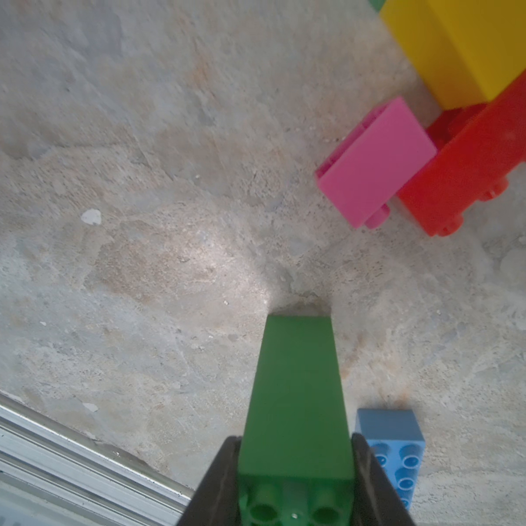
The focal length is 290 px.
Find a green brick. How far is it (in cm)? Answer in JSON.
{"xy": [294, 463], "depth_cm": 7.5}
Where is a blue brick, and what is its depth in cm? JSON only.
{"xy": [390, 430], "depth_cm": 14.7}
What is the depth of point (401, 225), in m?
0.11
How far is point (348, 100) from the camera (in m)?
0.10
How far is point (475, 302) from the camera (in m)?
0.13
